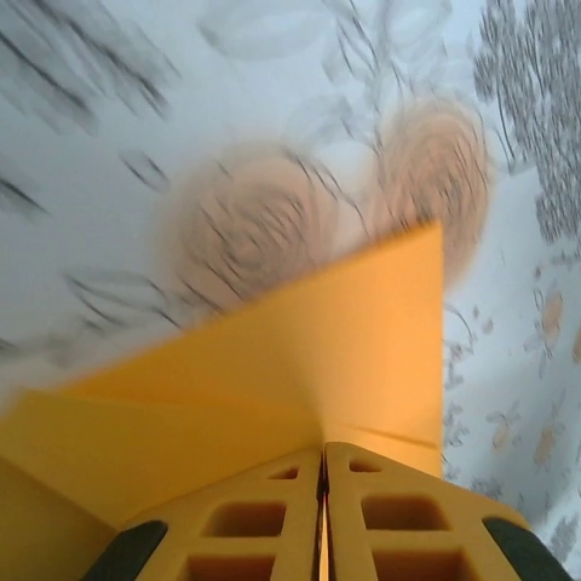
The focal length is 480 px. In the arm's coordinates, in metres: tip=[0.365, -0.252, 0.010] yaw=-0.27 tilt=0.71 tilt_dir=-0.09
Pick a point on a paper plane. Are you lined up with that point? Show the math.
Paper plane: at (331, 351)
Spot straight below the gripper: (317, 463)
Gap right in the image ≈ 0.004 m
Gap up in the image ≈ 0.024 m
Image right, in the arm's axes = (cos(yaw), sin(yaw)) = (cos(-0.27), sin(-0.27)) = (0.964, -0.267)
Image up, in the arm's axes = (-sin(yaw), cos(yaw)) = (0.267, 0.964)
Move = gap right * image right + gap up * image up = 0.004 * (0.964, -0.267) + 0.024 * (0.267, 0.964) = (0.010, 0.022) m
Target = tip + move = (0.365, -0.252) + (0.010, 0.022) = (0.375, -0.230) m
Distance to move = sqrt(0.010^2 + 0.022^2) = 0.024 m
Lined up (within 0.02 m)? 0.024 >= 0.02, so no
